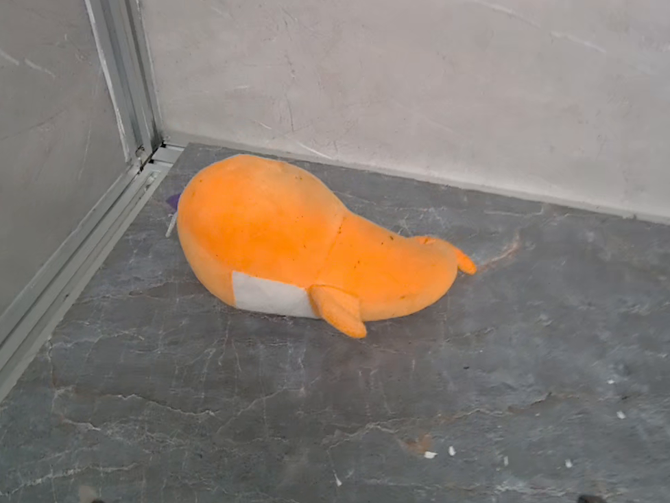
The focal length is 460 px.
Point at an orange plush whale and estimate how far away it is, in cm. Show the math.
Location: (310, 248)
Edges: (181, 194), (415, 312)
Size in the image = sqrt((415 - 181)^2 + (312 - 194)^2) = 262 px
Physical size: about 17.9 cm
Depth = focal length * physical size / size in the image = 460 * 17.9 / 262 = 31.4 cm
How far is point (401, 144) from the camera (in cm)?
49.7
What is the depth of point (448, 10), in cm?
40.9
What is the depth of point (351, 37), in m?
0.438
